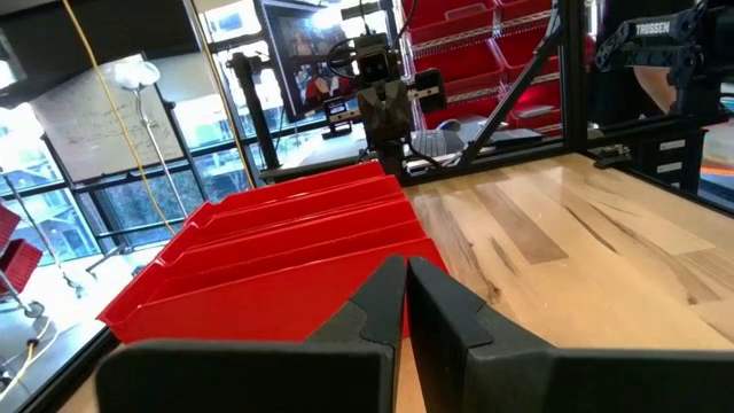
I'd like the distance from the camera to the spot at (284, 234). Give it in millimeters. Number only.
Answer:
389
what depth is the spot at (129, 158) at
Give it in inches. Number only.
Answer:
134.1
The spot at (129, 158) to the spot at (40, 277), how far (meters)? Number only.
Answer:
1.251
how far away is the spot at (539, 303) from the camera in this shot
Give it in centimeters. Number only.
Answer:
35.9
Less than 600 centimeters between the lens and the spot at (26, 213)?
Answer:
Yes.
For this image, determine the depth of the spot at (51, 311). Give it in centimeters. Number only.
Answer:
296.4
